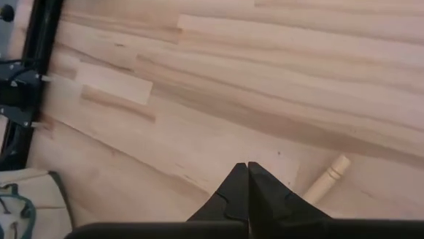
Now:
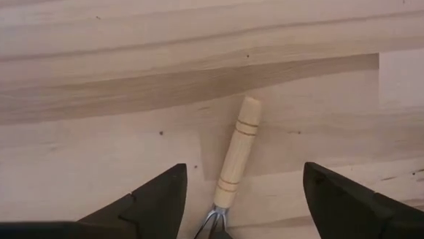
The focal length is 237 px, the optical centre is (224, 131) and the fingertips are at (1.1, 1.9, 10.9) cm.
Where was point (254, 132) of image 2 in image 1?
[337, 179]
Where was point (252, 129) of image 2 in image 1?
[337, 176]
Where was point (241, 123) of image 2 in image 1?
[332, 170]
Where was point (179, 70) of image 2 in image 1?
[305, 122]
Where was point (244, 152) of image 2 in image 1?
[325, 188]
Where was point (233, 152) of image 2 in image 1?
[318, 185]
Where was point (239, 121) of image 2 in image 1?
[331, 168]
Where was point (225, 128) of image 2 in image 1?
[318, 167]
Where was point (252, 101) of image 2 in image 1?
[345, 159]
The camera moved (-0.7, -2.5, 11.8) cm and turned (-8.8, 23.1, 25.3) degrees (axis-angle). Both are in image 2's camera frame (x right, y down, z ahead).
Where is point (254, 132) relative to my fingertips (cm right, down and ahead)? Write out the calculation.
Same point in image 1: (337, 179)
Lens distortion: small
Without the rotation = (337, 179) rotated by (8.8, -23.1, -25.3) degrees = (237, 112)
Shift in y = 112 - 132 = -20 px
Pixels from centre = 112 - 131 = -19 px
Depth = (focal length * move down - pixels from centre * move ahead) / shift = (237 * (-2.5) - (-19) * 11.8) / (-20) = (-592.5 - (-224.2)) / (-20) = -368.3 / (-20) = 18.4 cm
Right of the camera = (x - centre x) * depth / focal length = (254 - 224) * 18.4 / 237 = 2.3 cm
Down from the camera = (y - centre y) * depth / focal length = (132 - 131) * 18.4 / 237 = 0.1 cm
From the fingertips = (right, down, depth) - fingertips = (2.3, 0.1, 18.4) - (1.1, 1.9, 10.9) = (1.2, -1.8, 7.5) cm
Would closing now pinch that exact spot? no
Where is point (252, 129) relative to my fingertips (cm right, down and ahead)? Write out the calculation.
Same point in image 1: (337, 176)
Lens distortion: small
Without the rotation = (337, 176) rotated by (8.8, -23.1, -25.3) degrees = (236, 110)
Shift in y = 110 - 129 = -19 px
Pixels from centre = 110 - 131 = -21 px
Depth = (focal length * move down - pixels from centre * move ahead) / shift = (237 * (-2.5) - (-21) * 11.8) / (-19) = (-592.5 - (-247.8)) / (-19) = -344.7 / (-19) = 18.1 cm
Right of the camera = (x - centre x) * depth / focal length = (252 - 224) * 18.1 / 237 = 2.1 cm
Down from the camera = (y - centre y) * depth / focal length = (129 - 131) * 18.1 / 237 = -0.2 cm
From the fingertips = (right, down, depth) - fingertips = (2.1, -0.2, 18.1) - (1.1, 1.9, 10.9) = (1.0, -2.1, 7.2) cm
Would closing now pinch that exact spot? no
